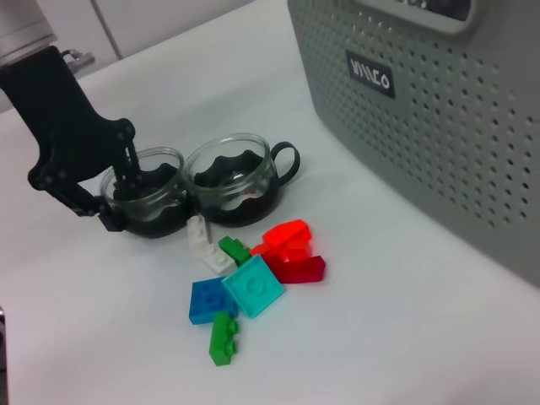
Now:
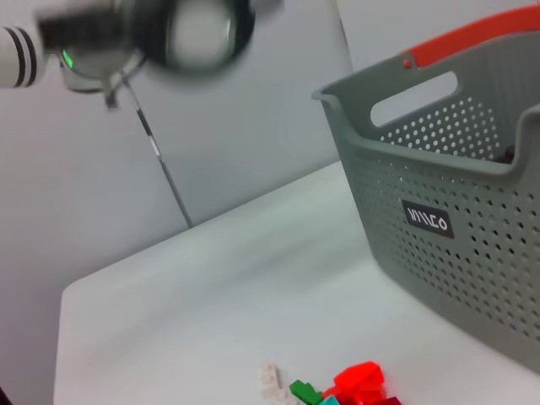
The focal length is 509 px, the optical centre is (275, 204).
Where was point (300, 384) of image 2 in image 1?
[229, 240]
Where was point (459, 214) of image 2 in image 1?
[403, 73]
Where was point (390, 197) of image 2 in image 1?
[332, 44]
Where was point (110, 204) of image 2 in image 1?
hidden
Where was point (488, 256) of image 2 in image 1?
[426, 120]
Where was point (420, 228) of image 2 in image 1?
[362, 83]
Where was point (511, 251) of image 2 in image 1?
[450, 117]
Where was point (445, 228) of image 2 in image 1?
[386, 86]
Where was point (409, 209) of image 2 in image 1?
[352, 61]
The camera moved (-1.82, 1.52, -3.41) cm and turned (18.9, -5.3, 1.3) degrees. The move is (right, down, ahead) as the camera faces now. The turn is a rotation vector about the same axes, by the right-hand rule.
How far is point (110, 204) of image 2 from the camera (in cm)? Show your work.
Same point in image 1: hidden, so can't triangulate
Depth by eye ≈ 86.5 cm
